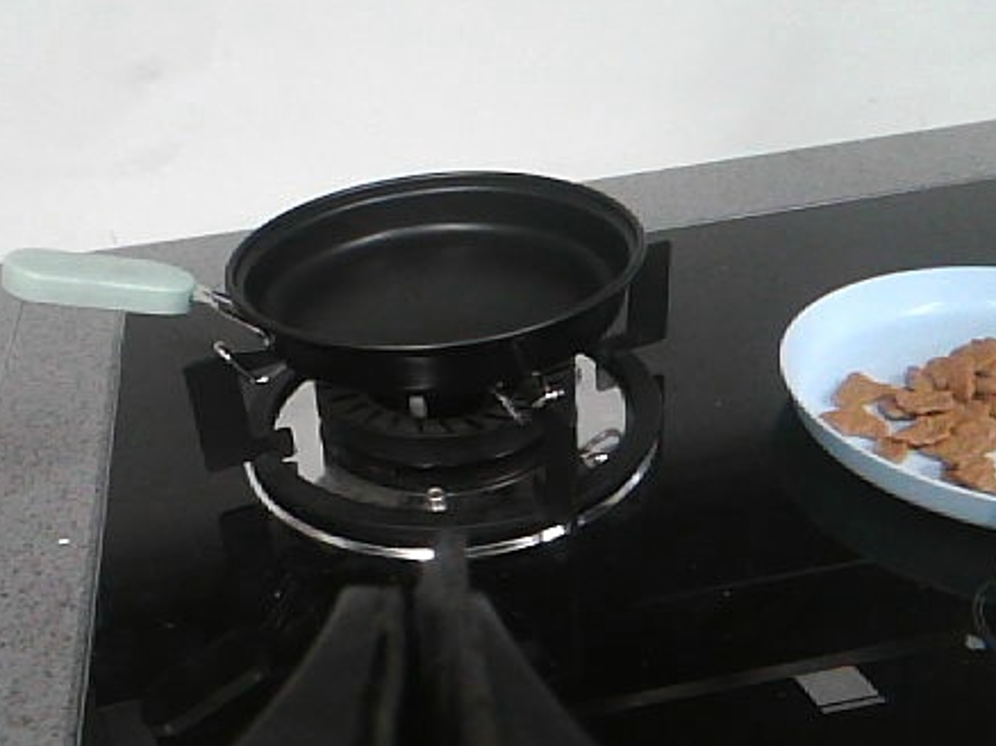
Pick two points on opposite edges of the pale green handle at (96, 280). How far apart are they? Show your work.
Physical span ≈ 6.2 cm
Edges: (4, 271), (194, 291)
Apparent span = √((194 - 4)² + (291 - 271)²) = 191 px
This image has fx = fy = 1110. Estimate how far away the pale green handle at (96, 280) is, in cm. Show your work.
Depth = focal length × physical span / apparent span = 1110 × 6.2 / 191 = 36.0 cm
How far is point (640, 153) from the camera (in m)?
0.73
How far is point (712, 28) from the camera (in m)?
0.69
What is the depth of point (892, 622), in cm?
36.8
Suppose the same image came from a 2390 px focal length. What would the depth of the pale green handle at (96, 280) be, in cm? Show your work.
Depth = focal length × physical span / apparent span = 2390 × 6.2 / 191 = 77.6 cm
